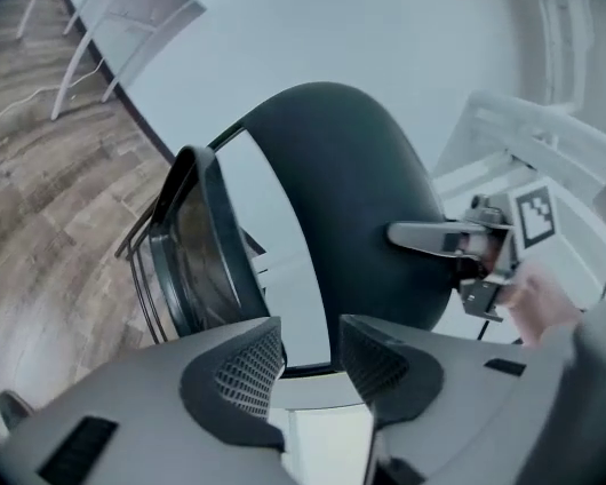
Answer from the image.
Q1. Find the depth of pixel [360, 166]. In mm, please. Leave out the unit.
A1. 189

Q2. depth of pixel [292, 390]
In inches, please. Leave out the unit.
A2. 25.4

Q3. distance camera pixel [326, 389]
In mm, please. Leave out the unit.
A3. 598

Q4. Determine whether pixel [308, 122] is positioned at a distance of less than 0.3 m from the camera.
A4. yes

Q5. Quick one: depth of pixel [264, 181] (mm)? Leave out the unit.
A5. 1111

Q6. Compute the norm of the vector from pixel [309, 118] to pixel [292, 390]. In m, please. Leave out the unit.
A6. 0.948

